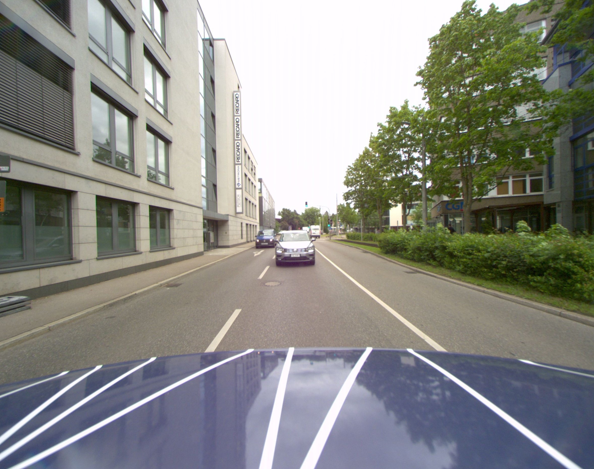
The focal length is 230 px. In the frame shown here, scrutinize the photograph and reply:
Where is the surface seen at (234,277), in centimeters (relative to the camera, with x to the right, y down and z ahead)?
(-244, 166, 885)

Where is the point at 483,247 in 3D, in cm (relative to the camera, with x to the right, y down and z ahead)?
(566, 39, 716)

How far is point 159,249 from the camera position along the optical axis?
1089 centimetres

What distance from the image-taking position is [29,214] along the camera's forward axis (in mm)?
5420

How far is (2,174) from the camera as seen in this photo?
13.6 feet

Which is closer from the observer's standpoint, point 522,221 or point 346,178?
point 522,221

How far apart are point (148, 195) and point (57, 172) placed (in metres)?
3.85

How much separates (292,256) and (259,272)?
5.62 feet

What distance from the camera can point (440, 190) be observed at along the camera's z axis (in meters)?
17.4

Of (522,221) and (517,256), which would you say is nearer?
(517,256)

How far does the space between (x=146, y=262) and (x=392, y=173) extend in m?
26.6

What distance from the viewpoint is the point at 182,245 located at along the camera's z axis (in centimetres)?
1273

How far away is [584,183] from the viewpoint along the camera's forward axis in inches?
539

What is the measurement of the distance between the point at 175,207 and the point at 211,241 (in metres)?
7.35

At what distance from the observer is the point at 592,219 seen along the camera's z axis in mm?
15783

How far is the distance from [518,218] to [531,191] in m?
4.44

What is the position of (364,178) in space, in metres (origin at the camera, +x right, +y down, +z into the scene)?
(9.15, -7.69, 31.67)

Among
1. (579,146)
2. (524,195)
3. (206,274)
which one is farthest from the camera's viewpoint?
(524,195)

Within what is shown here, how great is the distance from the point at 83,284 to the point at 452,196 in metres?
23.3

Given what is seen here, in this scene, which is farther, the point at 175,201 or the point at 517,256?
the point at 175,201

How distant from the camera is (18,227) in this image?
5.19 m

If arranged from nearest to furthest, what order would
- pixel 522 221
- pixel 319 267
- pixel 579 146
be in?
pixel 319 267 < pixel 579 146 < pixel 522 221

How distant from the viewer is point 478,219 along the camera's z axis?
22572 mm
